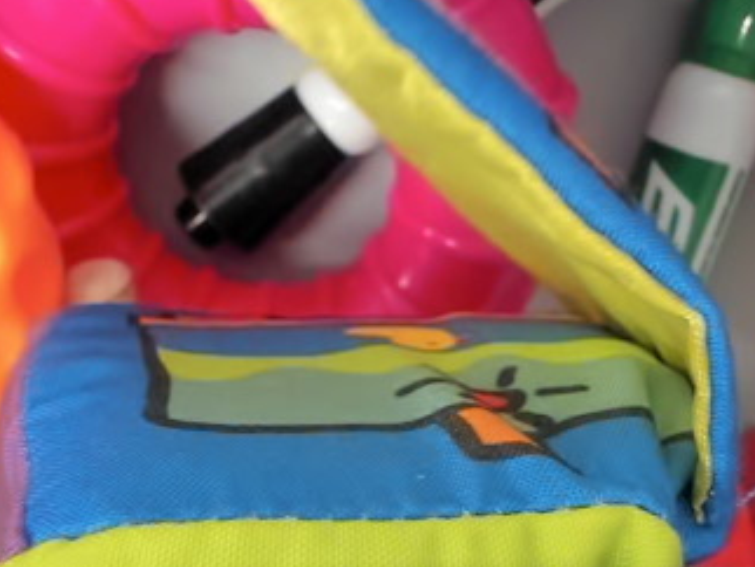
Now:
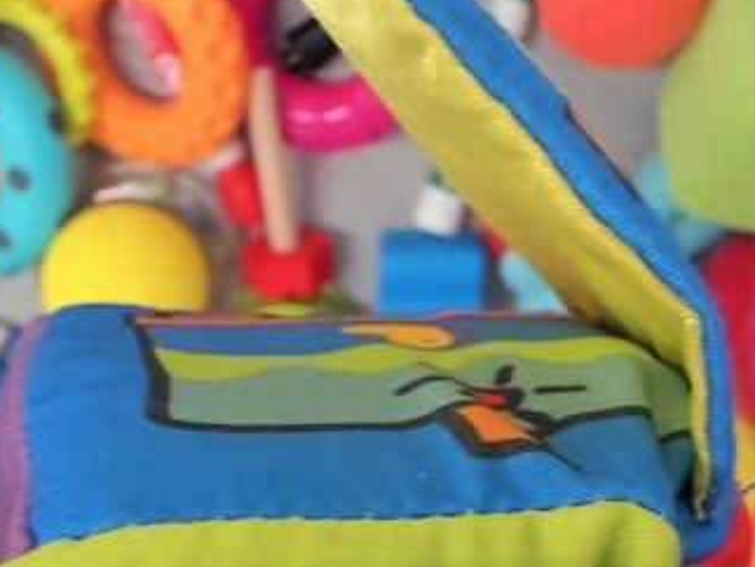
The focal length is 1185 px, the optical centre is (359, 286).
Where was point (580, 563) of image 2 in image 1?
moved
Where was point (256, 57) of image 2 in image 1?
[98, 238]
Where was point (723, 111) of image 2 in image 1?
out of view
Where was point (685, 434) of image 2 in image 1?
on the gripper
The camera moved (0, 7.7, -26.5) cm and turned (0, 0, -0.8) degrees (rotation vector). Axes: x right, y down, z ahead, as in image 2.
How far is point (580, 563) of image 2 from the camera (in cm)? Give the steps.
In image 1: it moved, so can't triangulate
Depth ≈ 9.4 cm
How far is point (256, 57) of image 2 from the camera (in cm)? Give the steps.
In image 1: (98, 238)
Lens distortion: small
With the camera's turn undone = (98, 238) rotated by (0, 0, 0.8) degrees = (99, 234)
Shift in y = 234 - 57 = 177 px
Pixels from centre = 234 - 286 = -52 px
Depth = (focal length · move down - pixels from centre · move ahead) / shift = (1185 · 7.7 - (-52) · (-26.5)) / 177 = (9124.5 - 1378) / 177 = 7746.5 / 177 = 43.8 cm
